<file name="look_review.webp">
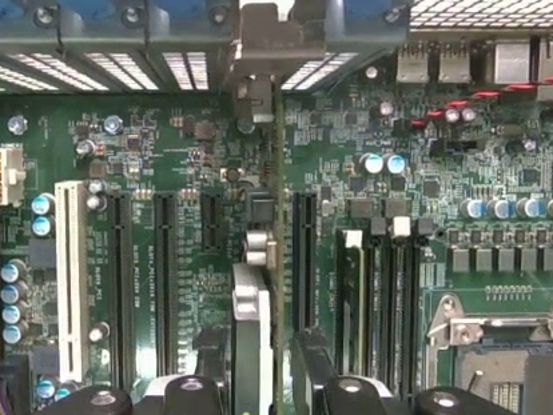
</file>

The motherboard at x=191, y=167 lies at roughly 231 millimeters from the camera.
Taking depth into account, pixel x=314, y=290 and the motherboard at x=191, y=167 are 78 millimeters apart.
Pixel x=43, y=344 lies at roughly 230 millimeters from the camera.
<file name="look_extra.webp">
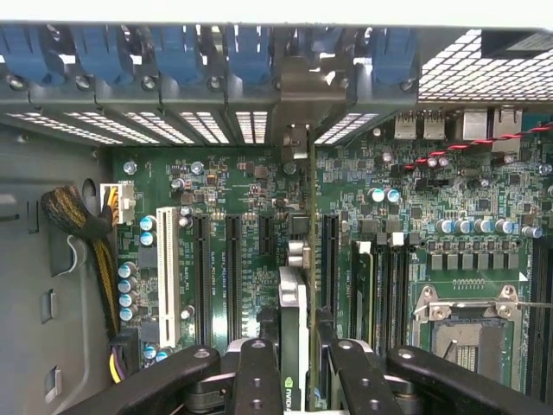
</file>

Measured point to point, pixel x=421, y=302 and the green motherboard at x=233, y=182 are 148 millimeters apart.
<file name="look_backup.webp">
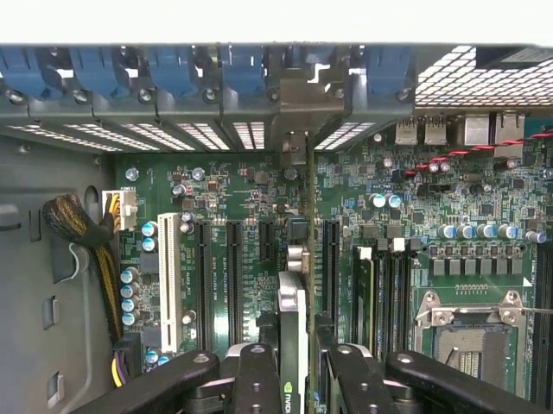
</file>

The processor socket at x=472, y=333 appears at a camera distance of 225 millimeters.
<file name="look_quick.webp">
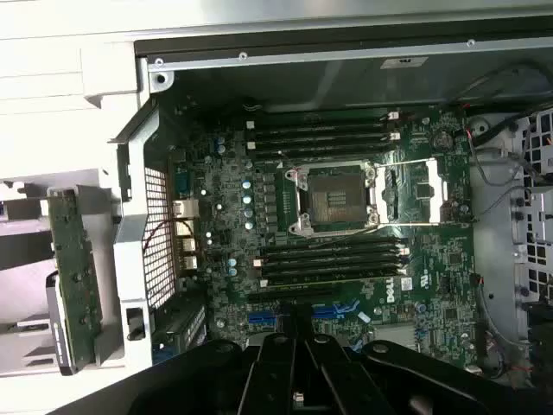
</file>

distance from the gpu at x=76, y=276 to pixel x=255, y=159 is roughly 201 millimeters
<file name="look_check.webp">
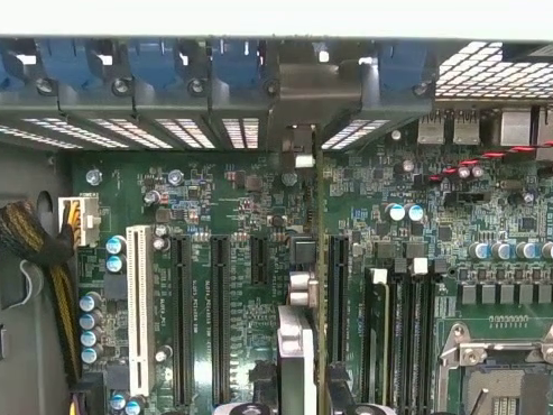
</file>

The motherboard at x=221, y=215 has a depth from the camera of 231 millimeters.
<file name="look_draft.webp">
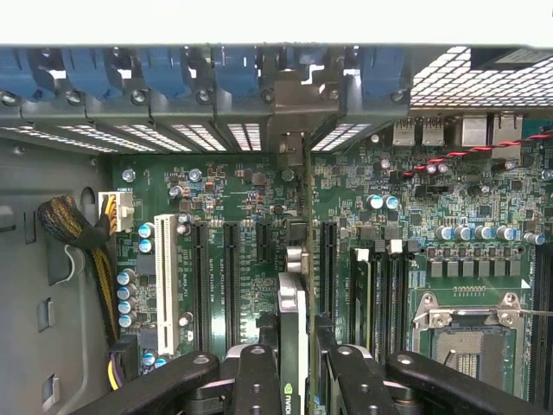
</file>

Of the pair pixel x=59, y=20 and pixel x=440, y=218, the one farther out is pixel x=440, y=218.
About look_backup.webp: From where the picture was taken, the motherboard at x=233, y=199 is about 218 millimeters away.
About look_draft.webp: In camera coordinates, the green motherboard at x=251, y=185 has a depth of 217 millimeters.
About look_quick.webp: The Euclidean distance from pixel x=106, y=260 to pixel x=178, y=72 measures 248 millimeters.
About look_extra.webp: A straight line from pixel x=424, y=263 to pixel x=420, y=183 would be 54 millimeters long.
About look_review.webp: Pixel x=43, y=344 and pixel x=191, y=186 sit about 98 millimeters from each other.
